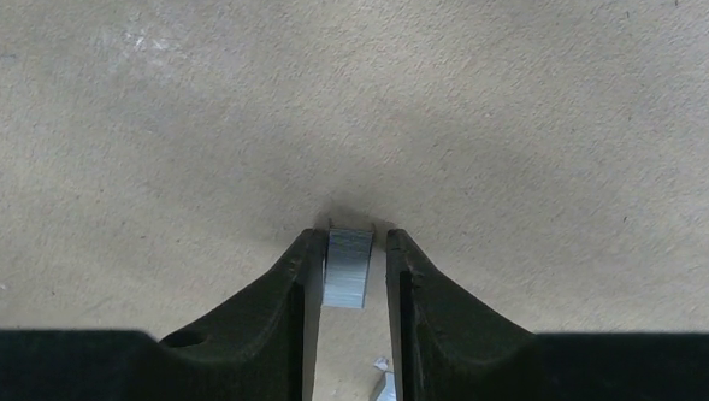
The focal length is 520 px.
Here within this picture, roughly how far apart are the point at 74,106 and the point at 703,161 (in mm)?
167

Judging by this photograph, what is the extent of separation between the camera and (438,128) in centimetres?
13.5

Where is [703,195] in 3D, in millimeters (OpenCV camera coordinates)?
(96, -1, 142)

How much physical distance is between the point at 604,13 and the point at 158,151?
118mm

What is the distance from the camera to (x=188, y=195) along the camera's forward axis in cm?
14.8

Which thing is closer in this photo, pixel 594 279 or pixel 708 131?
pixel 708 131

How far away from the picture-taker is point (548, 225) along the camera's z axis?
0.486 feet

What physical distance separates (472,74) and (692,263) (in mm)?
89

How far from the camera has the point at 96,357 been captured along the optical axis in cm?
3.4

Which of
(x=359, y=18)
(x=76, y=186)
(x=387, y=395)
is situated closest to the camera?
(x=359, y=18)

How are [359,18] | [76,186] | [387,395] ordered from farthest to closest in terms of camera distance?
[387,395] > [76,186] > [359,18]

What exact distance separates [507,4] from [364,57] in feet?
0.117

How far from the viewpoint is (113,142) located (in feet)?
0.463

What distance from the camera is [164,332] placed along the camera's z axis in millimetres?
174

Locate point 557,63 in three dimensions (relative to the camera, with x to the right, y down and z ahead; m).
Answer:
(0.050, -0.033, 0.126)

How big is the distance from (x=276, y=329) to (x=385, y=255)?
0.073 metres

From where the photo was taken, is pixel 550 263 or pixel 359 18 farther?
pixel 550 263

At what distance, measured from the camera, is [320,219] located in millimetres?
150

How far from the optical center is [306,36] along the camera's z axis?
125mm

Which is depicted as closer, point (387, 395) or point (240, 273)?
point (240, 273)

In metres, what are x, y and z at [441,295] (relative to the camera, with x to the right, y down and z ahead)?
(0.016, 0.017, 0.095)

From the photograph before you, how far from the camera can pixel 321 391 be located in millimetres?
185

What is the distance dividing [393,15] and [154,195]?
8.3cm
